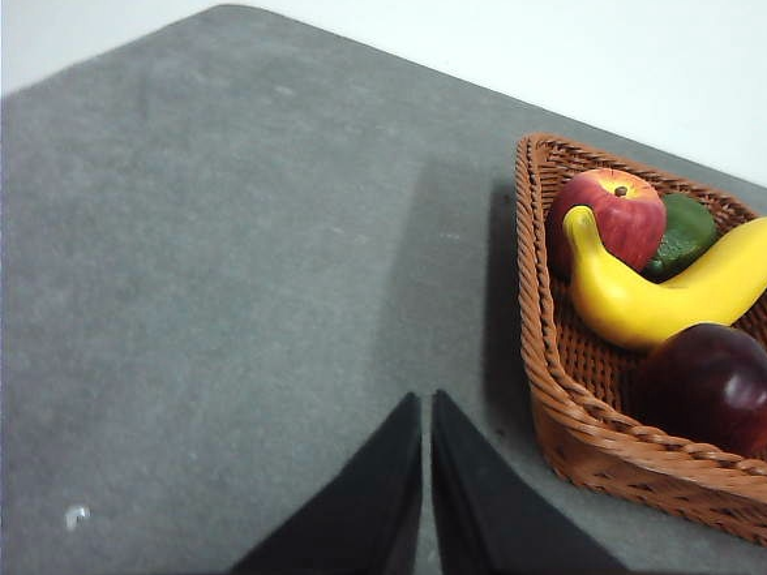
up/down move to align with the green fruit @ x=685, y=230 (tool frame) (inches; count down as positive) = 1.7
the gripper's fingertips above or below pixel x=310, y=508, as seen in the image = above
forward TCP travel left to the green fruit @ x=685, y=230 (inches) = 10.5
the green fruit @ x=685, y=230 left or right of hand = right
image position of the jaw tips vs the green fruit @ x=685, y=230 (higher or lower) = lower
